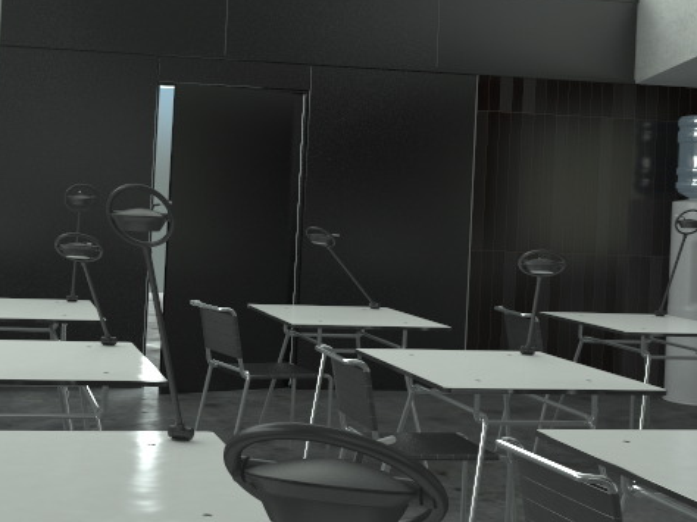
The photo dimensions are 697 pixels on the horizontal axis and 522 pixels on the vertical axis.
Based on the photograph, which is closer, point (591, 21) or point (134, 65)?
point (134, 65)

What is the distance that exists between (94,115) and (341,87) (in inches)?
60.1

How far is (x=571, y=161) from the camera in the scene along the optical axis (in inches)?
331

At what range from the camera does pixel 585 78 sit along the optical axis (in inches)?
331

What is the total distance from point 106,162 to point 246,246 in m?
0.97

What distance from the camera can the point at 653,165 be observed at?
28.1 feet

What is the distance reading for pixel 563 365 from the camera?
449 cm

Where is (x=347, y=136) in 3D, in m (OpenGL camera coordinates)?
(-0.01, 0.77, -7.99)

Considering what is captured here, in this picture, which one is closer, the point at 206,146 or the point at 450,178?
the point at 206,146

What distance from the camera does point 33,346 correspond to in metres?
4.25

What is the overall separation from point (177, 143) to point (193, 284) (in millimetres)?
831

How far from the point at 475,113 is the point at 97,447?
19.1 feet

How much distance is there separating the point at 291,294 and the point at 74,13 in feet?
7.05

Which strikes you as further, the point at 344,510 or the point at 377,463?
the point at 377,463

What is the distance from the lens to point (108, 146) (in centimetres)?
758

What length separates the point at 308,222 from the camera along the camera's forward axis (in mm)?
7954

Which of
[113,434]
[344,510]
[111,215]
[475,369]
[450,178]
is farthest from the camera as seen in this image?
[450,178]

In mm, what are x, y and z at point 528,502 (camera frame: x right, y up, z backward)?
(374, -502, -2832)

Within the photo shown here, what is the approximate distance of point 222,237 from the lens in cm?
769

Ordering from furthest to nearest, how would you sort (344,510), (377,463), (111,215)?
(377,463)
(111,215)
(344,510)

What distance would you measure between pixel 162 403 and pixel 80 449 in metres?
4.62

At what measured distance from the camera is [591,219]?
8.47 metres

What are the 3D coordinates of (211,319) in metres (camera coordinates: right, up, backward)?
(-0.61, -0.26, -5.75)
